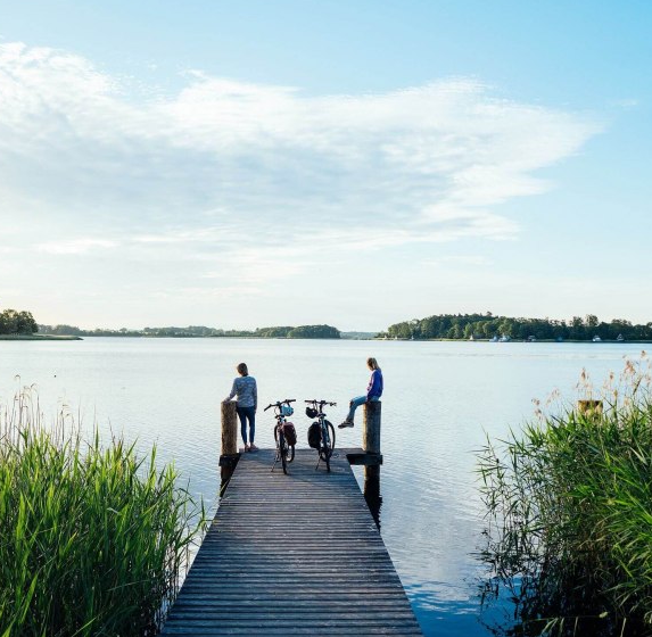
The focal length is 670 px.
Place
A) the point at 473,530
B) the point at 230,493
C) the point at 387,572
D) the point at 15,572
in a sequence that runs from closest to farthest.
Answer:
the point at 15,572
the point at 387,572
the point at 230,493
the point at 473,530

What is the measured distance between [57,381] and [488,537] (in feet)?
158

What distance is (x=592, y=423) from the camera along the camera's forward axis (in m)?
10.1

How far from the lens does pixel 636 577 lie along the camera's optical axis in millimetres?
7459

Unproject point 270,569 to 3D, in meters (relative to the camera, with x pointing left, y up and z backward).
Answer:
(0.66, -2.97, -7.88)

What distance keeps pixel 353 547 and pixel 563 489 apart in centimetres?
336

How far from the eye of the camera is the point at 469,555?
41.4 feet

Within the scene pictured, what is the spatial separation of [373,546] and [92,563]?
13.2ft

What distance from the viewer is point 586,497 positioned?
900 cm

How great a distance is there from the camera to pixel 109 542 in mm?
6192

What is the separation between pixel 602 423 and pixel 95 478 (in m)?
7.08

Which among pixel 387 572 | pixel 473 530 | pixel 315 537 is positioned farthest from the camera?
pixel 473 530

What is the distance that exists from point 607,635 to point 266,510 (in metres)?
5.07

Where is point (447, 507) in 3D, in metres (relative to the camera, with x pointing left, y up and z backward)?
(-3.01, -4.69, -16.51)

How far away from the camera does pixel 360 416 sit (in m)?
32.8

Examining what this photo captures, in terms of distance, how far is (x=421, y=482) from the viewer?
64.3ft

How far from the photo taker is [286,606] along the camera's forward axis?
6.79m

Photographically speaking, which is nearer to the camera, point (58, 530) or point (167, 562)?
point (58, 530)

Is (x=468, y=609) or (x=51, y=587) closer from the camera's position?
(x=51, y=587)

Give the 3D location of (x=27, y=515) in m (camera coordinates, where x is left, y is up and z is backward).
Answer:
(2.63, -1.74, -5.85)

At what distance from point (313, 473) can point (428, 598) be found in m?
3.73

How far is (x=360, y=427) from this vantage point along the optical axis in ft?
98.0
